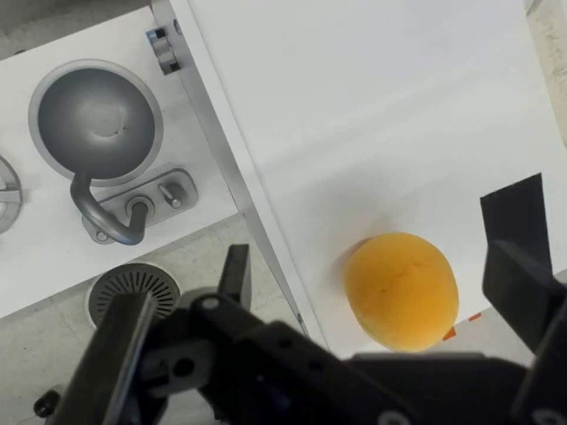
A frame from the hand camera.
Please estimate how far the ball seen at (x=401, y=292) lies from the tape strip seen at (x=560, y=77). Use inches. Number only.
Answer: 7.1
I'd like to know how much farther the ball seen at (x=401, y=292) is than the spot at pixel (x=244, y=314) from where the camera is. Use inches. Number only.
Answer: 4.8
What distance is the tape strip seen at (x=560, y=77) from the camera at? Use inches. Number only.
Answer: 11.0
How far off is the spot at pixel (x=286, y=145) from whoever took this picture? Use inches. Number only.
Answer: 9.9
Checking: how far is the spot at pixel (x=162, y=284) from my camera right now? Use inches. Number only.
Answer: 46.2
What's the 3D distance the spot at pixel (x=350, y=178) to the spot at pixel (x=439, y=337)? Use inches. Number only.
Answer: 4.2
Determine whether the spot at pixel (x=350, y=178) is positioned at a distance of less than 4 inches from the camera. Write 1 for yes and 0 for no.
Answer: 0
